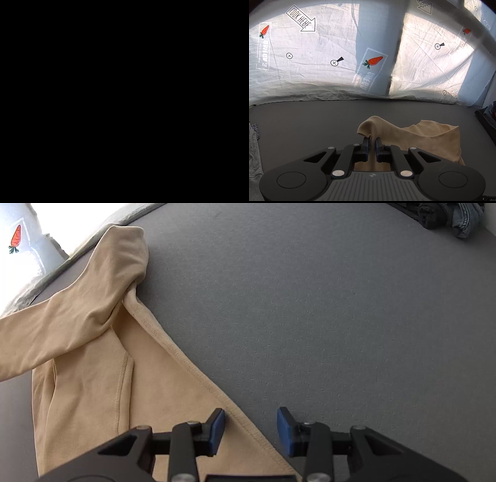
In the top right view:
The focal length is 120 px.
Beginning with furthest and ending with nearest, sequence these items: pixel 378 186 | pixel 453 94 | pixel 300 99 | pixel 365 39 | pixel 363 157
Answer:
pixel 453 94 → pixel 300 99 → pixel 365 39 → pixel 363 157 → pixel 378 186

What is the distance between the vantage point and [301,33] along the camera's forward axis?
10.34 inches

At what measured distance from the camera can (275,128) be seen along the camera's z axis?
0.947ft

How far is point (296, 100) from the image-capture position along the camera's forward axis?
0.413 meters

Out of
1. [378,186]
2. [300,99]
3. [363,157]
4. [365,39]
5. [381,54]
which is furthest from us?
[300,99]

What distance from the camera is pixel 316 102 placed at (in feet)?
1.389

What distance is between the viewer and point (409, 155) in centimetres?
8.8

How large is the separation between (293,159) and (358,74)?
362 mm

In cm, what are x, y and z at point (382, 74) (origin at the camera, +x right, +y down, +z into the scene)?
(3.9, -14.5, 42.4)

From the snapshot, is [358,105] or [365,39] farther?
[358,105]

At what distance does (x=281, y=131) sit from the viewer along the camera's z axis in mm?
290

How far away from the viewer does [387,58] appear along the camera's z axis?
384 mm

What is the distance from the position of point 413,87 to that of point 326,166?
1.646 ft

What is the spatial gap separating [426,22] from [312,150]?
0.557m

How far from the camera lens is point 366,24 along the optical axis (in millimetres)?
289

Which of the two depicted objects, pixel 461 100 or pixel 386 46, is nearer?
pixel 386 46

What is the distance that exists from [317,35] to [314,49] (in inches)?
2.00

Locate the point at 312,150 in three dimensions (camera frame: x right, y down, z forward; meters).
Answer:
(-0.161, 0.103, 0.267)

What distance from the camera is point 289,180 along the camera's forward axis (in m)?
0.044

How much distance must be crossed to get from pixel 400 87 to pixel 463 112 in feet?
1.484

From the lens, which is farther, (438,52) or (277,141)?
(438,52)

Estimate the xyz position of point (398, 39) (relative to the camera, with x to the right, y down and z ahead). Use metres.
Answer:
(0.093, -0.254, 0.333)

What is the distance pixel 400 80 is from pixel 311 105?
1.223 feet
